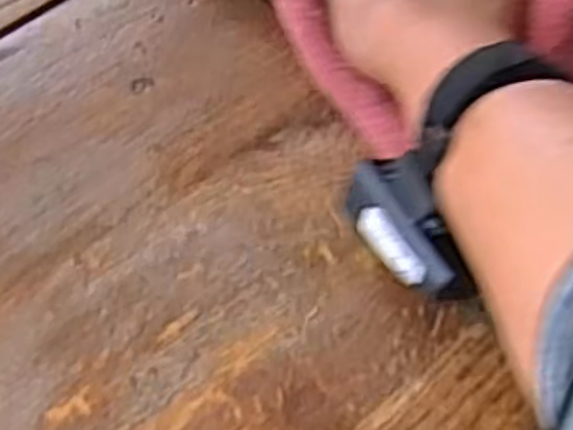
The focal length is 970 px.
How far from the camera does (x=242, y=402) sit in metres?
0.435

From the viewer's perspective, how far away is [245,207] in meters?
0.484

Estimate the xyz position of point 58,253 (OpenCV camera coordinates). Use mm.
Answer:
(-111, 19, 469)

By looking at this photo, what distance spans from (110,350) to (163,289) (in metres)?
0.038

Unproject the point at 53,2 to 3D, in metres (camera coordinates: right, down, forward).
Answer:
(-0.135, -0.123, 0.547)

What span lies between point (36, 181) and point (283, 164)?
0.126 m

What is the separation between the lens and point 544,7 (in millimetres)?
517

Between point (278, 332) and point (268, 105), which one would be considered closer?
point (278, 332)

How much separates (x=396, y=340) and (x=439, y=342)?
0.76 inches

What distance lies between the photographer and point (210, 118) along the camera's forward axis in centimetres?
50.8

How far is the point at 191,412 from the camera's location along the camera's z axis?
433 millimetres

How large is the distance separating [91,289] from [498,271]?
0.657 feet

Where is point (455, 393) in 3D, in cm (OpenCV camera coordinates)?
(7.4, 7.8, 43.8)

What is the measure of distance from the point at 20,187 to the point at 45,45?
0.306 ft

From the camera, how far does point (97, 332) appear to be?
0.451 meters

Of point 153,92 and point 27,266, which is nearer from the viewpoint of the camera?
point 27,266

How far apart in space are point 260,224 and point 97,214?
8.1cm

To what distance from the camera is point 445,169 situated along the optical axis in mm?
390

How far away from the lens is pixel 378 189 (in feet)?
1.420

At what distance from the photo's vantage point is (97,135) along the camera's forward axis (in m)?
0.503
